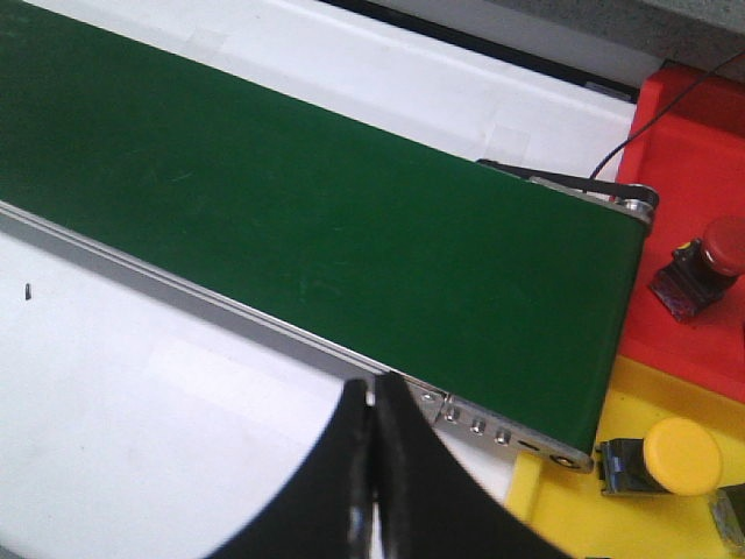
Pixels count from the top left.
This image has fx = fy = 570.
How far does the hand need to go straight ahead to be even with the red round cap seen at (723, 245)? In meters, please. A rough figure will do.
Approximately 0.21 m

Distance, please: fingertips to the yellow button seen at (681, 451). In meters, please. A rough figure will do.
Approximately 0.23 m

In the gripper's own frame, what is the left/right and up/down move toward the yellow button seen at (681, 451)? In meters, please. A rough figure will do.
Right 0.15 m, down 0.11 m

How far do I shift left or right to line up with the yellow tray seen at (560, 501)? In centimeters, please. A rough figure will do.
Right 11 cm

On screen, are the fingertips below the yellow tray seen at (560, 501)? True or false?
False

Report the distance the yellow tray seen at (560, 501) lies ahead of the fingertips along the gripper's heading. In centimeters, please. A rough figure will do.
Approximately 17 cm

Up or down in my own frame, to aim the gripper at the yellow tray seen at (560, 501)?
Down

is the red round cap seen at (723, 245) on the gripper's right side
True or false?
True

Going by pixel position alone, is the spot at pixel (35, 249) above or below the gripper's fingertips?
Above

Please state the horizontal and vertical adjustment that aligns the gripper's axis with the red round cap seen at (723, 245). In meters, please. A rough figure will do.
Right 0.20 m, down 0.03 m

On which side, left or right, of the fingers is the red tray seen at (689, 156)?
Right

